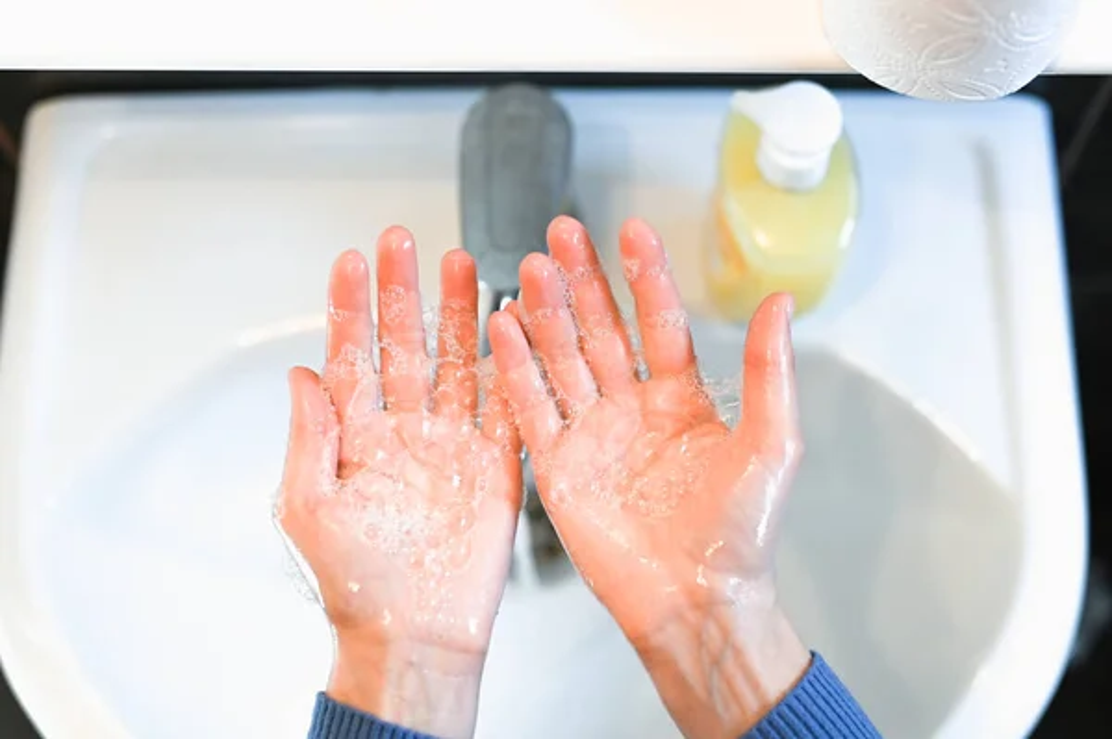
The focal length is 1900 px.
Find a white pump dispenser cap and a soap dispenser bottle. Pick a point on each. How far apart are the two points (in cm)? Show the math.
White pump dispenser cap: at (794, 132), depth ≈ 92.5 cm
Soap dispenser bottle: at (781, 199), depth ≈ 95.5 cm
Gap across the image ≈ 3.0 cm
Depth gap = 95.5 − 92.5 = 3.0 cm
Total distance = √(gap across the image² + depth gap²) = √(3.0² + 3.0²) = 4.2 cm
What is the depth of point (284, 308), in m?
1.02
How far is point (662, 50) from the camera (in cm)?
89.3
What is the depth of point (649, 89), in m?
1.06
